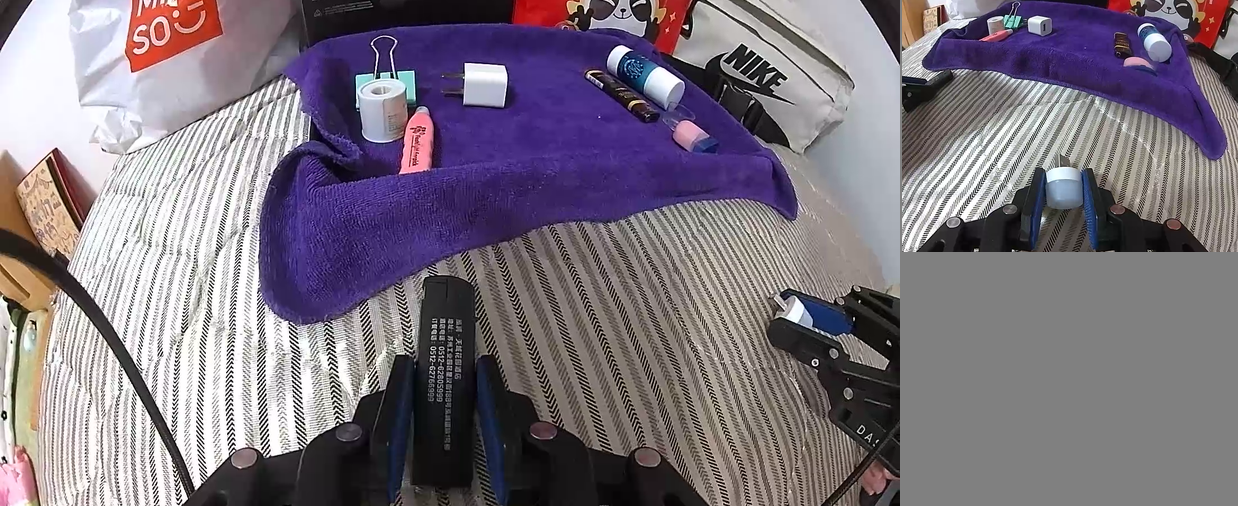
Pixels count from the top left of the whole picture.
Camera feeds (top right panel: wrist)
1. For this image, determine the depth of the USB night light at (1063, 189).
Depth: 9.8 centimetres.
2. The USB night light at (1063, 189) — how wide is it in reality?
Close to 2.1 centimetres.
